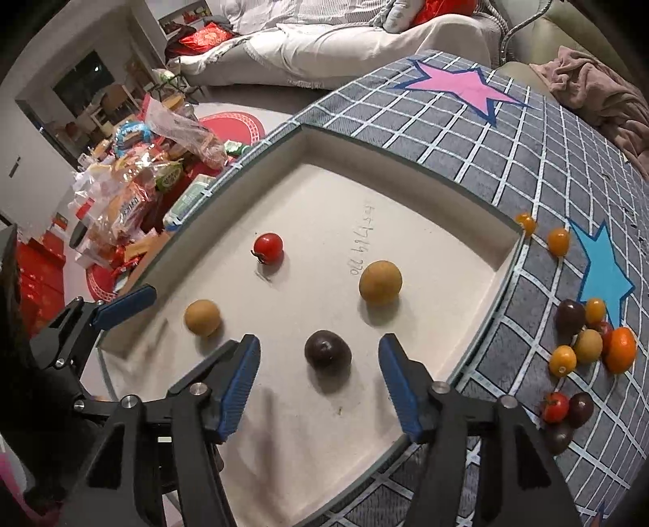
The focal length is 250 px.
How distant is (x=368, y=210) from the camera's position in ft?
0.608

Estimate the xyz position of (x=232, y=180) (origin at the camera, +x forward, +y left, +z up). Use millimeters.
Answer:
(192, 73, 83)

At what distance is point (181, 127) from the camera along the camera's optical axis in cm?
45.8

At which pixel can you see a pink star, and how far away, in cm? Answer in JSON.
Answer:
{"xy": [463, 87], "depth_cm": 24.8}

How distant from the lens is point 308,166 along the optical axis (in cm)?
22.0

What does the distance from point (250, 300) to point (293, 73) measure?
1376mm

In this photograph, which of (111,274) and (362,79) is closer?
(362,79)

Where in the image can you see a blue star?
(604, 268)

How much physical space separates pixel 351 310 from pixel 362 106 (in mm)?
254

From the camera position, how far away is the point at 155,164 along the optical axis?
453mm

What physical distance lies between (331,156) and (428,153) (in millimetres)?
95

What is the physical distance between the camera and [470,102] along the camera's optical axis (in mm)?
230

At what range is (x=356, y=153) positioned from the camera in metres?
0.188

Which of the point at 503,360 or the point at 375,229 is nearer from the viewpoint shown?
the point at 503,360

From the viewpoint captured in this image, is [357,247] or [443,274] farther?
[357,247]

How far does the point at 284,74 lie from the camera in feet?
3.397

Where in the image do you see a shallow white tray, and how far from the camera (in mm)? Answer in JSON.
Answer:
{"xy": [406, 191], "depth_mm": 177}

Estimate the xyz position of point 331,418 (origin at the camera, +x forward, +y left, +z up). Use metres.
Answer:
(0.133, -0.008, -0.085)

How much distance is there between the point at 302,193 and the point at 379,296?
4.58 inches

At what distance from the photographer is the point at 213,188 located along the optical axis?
23.2 centimetres
